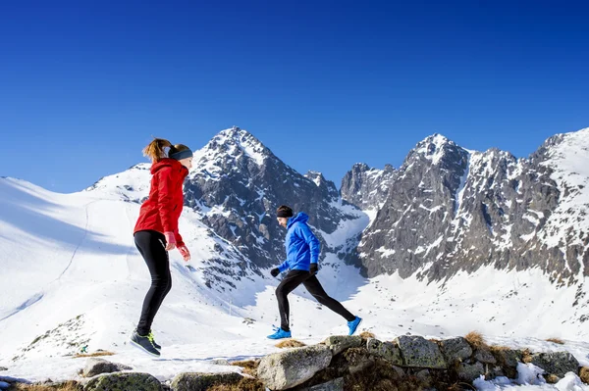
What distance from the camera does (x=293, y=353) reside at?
7598 millimetres

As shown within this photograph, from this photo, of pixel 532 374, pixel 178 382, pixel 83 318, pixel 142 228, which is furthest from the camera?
pixel 83 318

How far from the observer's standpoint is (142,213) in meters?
8.31

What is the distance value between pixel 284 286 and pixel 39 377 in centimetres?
517

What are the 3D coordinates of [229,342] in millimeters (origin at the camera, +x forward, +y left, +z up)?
(11117, 1595, -3598)

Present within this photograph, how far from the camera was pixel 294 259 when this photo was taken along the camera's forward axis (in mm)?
10617

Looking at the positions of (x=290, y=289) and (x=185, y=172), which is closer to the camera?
(x=185, y=172)

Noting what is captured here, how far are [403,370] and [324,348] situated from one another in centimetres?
177

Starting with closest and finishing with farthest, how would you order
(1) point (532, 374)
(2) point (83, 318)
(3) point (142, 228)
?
(3) point (142, 228)
(1) point (532, 374)
(2) point (83, 318)

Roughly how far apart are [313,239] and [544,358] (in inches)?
225

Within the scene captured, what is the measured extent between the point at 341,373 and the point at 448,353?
2575mm

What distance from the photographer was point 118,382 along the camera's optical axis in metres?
6.38

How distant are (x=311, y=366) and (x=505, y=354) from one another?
476cm

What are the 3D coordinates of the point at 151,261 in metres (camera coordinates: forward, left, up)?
(8.02, 2.52, -1.16)

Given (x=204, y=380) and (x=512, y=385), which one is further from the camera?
(x=512, y=385)

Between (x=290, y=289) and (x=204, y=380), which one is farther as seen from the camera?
(x=290, y=289)

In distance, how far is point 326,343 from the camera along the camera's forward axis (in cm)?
834

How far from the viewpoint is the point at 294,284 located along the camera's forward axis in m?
10.5

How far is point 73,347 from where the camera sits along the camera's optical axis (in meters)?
54.2

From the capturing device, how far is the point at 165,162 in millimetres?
8289

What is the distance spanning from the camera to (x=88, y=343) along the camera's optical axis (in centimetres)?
5506

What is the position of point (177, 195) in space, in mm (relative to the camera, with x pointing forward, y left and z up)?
(8172, 2107, 0)

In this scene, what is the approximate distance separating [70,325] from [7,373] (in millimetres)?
67982
